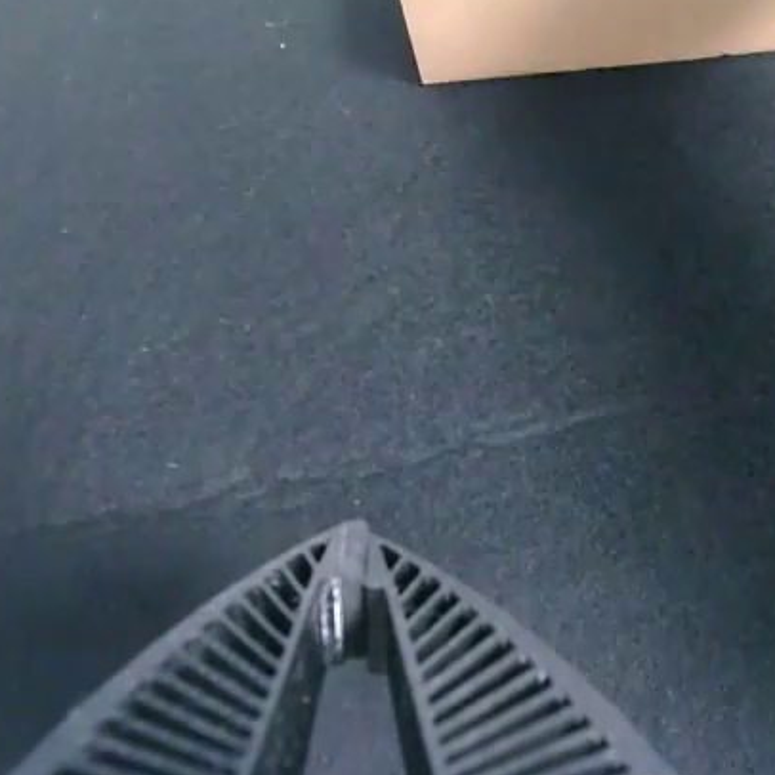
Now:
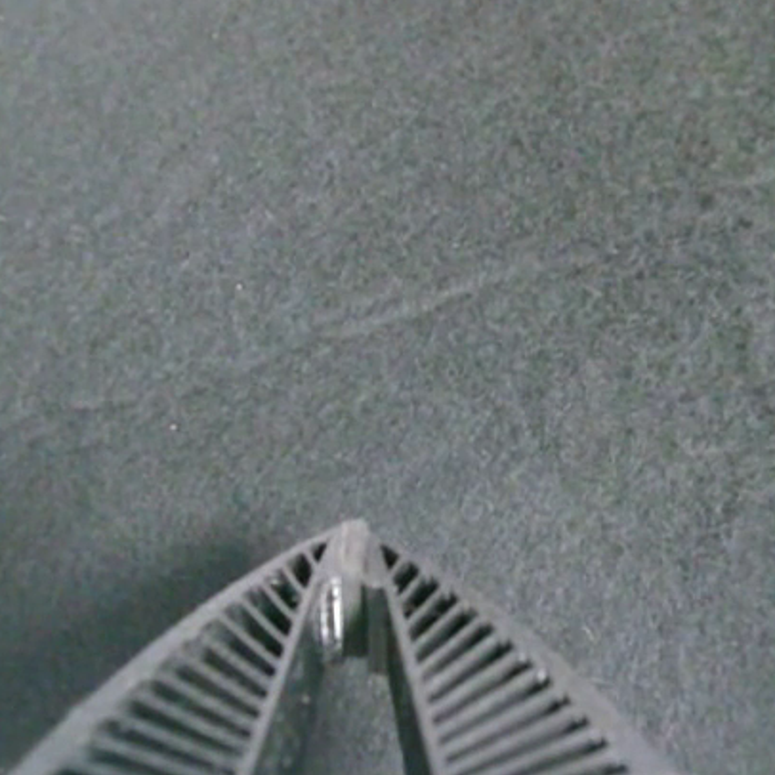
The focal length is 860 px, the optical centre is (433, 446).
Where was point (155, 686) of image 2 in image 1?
on the gripper
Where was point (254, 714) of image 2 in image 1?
on the gripper
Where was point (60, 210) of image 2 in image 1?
[276, 325]
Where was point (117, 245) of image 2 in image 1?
[320, 356]
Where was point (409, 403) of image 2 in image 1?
[541, 503]
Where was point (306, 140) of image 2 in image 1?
[470, 288]
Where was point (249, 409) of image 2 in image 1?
[417, 495]
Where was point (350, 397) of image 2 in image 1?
[495, 494]
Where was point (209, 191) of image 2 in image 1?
[393, 321]
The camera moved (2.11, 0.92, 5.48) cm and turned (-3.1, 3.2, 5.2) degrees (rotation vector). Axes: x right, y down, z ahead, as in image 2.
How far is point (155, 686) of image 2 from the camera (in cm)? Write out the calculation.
Same point in image 1: it moves with the camera, so can't triangulate
Depth ≈ 9.5 cm
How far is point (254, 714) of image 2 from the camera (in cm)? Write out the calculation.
Same point in image 1: it moves with the camera, so can't triangulate
Depth ≈ 9.5 cm
